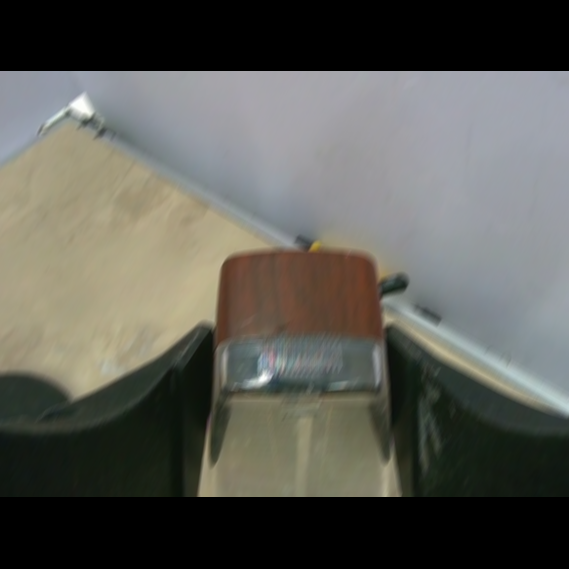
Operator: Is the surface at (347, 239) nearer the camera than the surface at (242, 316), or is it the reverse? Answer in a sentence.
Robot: The surface at (242, 316) is closest.
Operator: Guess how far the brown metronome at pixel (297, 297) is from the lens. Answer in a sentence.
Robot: The camera is 10.8 cm from the brown metronome at pixel (297, 297).
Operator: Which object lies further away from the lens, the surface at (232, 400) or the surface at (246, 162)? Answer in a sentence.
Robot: That would be the surface at (246, 162).
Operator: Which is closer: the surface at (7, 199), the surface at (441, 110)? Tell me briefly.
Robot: The surface at (441, 110), by the look of it.
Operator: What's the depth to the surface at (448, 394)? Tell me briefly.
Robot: 8.3 cm or so.
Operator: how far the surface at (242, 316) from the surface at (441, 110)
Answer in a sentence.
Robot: My estimate is 17.1 cm.
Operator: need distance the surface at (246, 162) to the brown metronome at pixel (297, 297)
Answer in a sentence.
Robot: It's about 28.3 cm.
